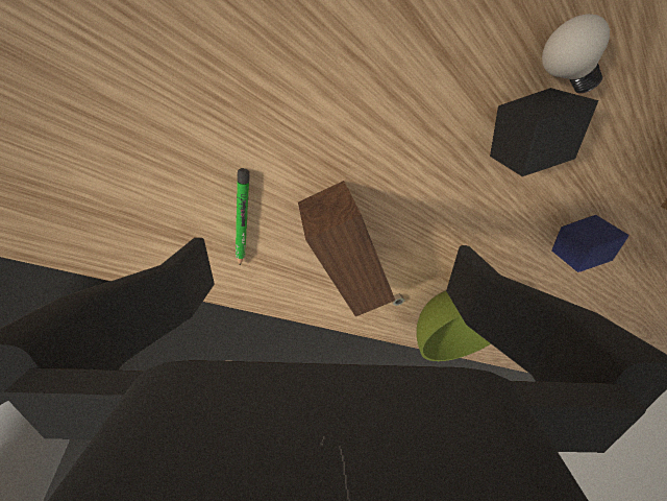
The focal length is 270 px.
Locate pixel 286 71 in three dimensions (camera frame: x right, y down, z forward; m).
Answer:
(-0.026, -0.099, 0.148)

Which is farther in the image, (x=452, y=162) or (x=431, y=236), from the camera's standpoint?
(x=431, y=236)

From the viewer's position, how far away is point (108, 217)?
182 mm

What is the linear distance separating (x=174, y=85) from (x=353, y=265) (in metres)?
0.15

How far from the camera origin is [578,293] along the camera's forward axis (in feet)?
1.34

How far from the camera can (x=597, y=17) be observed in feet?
0.47

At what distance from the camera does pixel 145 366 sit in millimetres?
1456

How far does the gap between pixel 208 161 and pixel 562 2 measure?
228 millimetres

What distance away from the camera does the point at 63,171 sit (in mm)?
158

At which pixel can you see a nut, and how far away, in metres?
(398,300), 0.315 metres

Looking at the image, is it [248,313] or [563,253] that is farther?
[248,313]

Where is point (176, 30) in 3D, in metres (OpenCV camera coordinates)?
(-0.075, -0.105, 0.129)

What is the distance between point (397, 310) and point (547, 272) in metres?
0.20

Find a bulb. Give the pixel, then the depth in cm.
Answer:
(577, 51), 14.8 cm

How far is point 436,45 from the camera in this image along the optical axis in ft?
0.51

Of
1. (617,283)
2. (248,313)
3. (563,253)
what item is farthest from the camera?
(248,313)

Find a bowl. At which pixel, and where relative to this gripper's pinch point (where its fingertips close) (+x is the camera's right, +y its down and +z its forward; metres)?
(449,335), offset (0.156, 0.107, 0.253)

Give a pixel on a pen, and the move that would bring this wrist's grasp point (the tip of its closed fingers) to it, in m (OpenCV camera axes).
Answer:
(242, 213), offset (-0.064, -0.033, 0.087)

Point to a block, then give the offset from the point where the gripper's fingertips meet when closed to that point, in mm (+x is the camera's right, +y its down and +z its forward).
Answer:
(345, 248), offset (9, -7, 78)

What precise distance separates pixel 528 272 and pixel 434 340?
0.15m

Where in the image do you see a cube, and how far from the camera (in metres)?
[589,242], 0.267 metres

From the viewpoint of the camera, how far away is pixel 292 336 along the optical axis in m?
1.56

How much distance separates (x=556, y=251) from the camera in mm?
307
